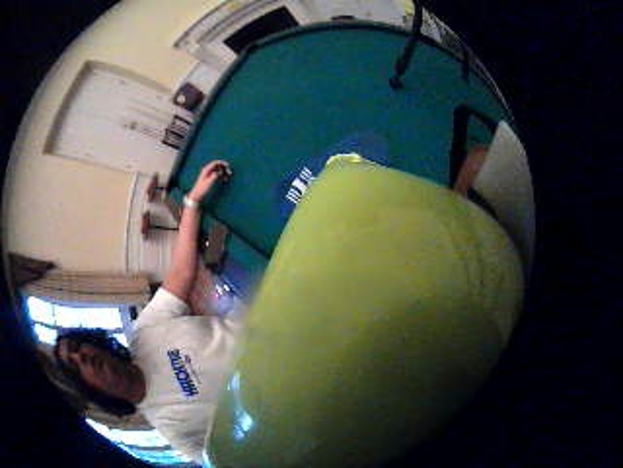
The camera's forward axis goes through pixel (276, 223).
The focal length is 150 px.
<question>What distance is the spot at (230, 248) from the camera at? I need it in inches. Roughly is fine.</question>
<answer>~17 inches.</answer>
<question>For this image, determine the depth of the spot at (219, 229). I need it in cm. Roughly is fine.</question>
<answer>~45 centimetres.</answer>
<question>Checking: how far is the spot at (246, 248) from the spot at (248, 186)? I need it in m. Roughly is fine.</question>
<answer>~0.21 metres.</answer>
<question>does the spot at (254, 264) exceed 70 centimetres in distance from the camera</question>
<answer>No.</answer>
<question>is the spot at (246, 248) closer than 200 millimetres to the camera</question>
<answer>No.</answer>
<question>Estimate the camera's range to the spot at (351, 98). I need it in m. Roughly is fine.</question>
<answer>~0.32 metres.</answer>
